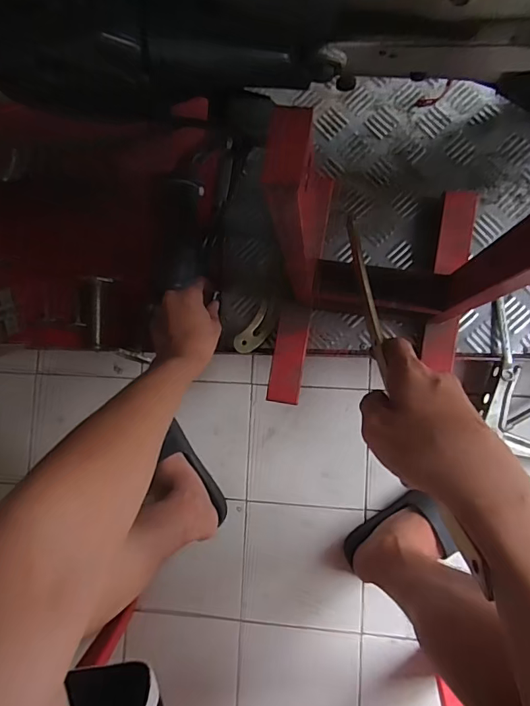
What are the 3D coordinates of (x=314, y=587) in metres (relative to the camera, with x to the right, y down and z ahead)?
(0.082, 0.391, 0.742)

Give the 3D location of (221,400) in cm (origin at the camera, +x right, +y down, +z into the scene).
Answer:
(-7.4, 8.1, 76.2)

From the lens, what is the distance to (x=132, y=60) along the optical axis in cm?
30.9

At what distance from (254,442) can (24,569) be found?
54.5 cm

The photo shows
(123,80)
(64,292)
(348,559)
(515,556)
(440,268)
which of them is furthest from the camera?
(348,559)

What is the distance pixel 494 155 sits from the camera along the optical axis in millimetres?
565

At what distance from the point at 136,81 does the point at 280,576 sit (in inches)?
28.59

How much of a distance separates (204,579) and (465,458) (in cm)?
63.8

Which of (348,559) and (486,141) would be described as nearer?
(486,141)

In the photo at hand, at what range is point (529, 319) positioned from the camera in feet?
1.811

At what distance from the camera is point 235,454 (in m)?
0.759

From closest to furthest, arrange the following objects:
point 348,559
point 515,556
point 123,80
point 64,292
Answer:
1. point 515,556
2. point 123,80
3. point 64,292
4. point 348,559

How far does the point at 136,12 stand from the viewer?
0.281 metres

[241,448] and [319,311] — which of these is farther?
[241,448]

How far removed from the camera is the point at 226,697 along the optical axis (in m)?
0.728

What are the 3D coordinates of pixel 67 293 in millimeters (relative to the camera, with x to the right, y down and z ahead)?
(-278, -84, 625)

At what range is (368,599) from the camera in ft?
2.371

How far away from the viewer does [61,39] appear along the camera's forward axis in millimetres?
290

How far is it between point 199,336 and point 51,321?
249 mm

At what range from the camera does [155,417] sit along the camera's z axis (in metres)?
0.371

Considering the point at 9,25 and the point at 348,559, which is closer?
the point at 9,25

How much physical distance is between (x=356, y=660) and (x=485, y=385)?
48.9cm

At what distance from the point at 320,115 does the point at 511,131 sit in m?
0.241
